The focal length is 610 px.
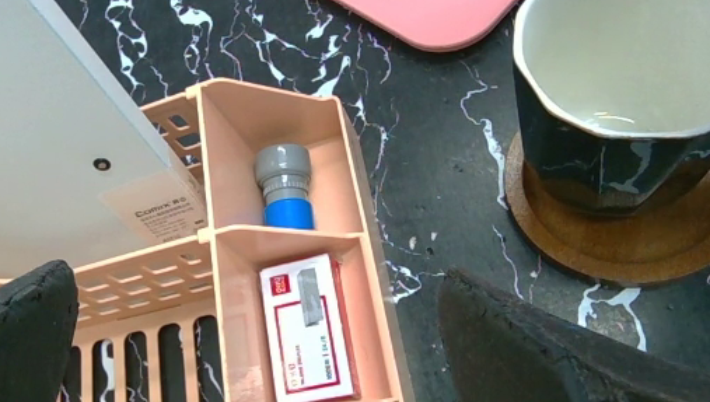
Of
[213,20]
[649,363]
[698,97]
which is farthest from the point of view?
[213,20]

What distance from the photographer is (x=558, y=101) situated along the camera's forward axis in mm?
231

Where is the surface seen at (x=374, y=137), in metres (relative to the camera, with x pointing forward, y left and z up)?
(0.366, -0.010, 0.037)

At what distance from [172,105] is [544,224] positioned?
196 millimetres

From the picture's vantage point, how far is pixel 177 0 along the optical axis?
45.1cm

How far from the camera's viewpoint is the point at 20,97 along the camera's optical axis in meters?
0.227

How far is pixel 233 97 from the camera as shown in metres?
0.313

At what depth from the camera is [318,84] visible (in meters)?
0.390

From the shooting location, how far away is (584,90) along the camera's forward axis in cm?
23.4

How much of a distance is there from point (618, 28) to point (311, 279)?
0.166 meters

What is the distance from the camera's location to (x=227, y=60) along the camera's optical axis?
0.417 meters

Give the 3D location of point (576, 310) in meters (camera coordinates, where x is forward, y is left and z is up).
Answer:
(0.306, -0.104, -0.052)

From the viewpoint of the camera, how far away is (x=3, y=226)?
0.917 feet

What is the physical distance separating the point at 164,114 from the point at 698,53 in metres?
0.233

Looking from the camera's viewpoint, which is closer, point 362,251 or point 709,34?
point 709,34

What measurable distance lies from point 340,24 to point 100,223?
207 millimetres

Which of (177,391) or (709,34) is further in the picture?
(177,391)

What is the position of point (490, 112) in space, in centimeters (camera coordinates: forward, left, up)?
(35.4, -7.4, 5.0)

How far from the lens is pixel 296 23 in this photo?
0.413 meters

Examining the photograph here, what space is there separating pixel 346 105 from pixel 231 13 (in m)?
0.126

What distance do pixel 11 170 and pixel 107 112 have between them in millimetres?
57

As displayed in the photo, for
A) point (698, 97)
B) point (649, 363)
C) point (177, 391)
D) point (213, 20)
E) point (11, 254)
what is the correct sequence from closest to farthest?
point (649, 363) → point (698, 97) → point (11, 254) → point (177, 391) → point (213, 20)

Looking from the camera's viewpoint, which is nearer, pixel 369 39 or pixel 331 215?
pixel 331 215
